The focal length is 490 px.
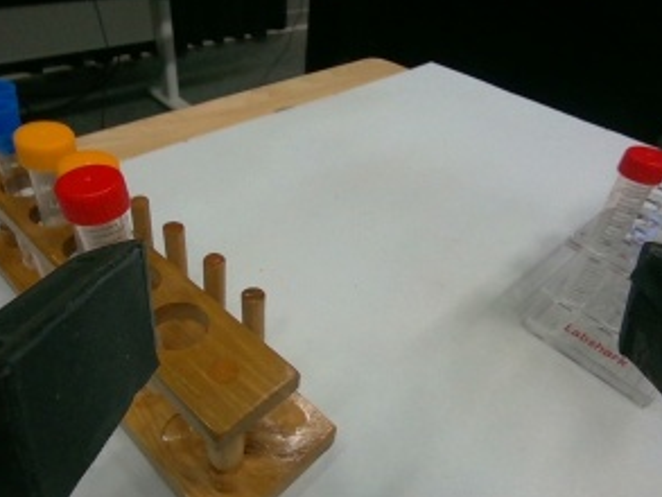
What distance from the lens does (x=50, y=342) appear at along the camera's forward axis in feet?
0.20

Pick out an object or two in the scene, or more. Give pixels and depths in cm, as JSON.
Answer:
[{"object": "red-capped tube", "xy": [93, 202], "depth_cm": 15.3}, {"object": "wooden rack", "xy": [190, 344], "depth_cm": 17.5}]

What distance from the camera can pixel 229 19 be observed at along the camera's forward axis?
2.38 metres

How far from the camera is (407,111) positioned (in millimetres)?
550

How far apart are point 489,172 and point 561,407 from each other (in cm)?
25.1

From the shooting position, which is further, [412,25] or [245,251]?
[412,25]

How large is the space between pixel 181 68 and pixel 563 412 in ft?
7.38

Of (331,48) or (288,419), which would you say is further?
(331,48)

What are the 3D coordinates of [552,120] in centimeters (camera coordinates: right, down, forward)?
(26.1, -15.0, 56.8)

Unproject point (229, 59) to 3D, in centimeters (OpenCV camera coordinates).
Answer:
(-47.8, -88.8, 230.2)

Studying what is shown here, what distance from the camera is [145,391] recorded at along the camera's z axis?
0.23 m

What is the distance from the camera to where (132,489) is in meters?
0.21

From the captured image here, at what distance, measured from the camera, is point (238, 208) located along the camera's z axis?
0.38 m

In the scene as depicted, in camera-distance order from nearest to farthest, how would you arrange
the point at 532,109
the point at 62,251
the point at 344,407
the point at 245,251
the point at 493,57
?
the point at 62,251 → the point at 344,407 → the point at 245,251 → the point at 532,109 → the point at 493,57

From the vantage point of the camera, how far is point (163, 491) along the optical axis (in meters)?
0.21

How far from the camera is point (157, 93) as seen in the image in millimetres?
1876

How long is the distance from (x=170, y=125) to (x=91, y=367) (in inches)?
19.03

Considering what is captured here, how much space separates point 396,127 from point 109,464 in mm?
405
